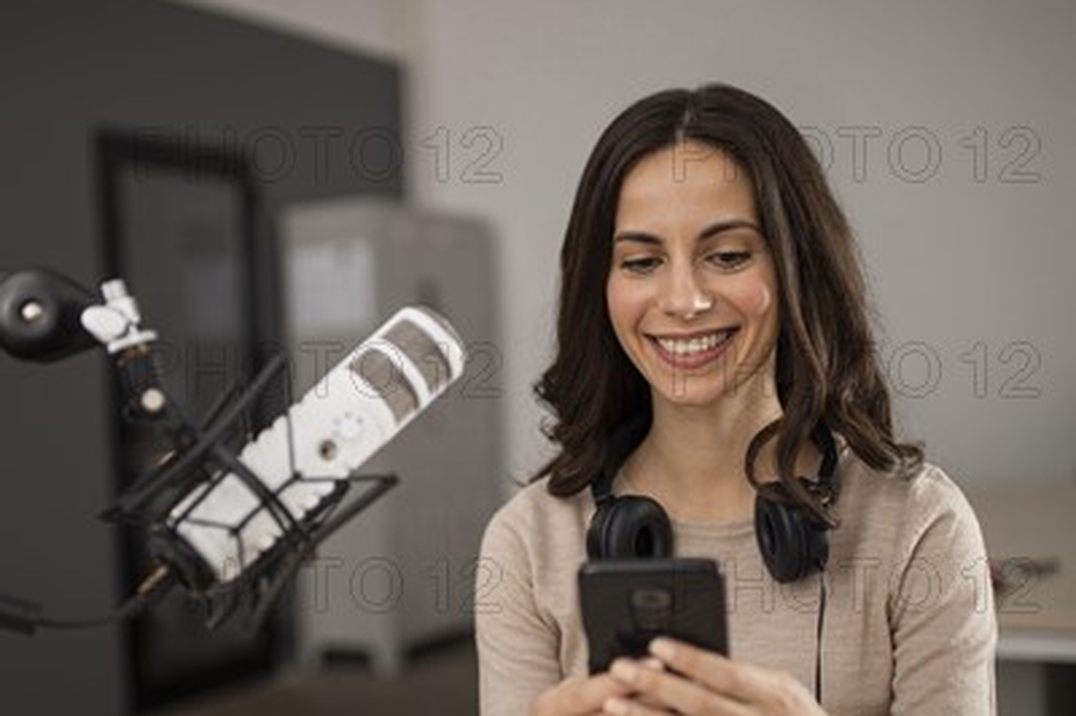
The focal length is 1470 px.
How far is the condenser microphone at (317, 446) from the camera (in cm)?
92.0
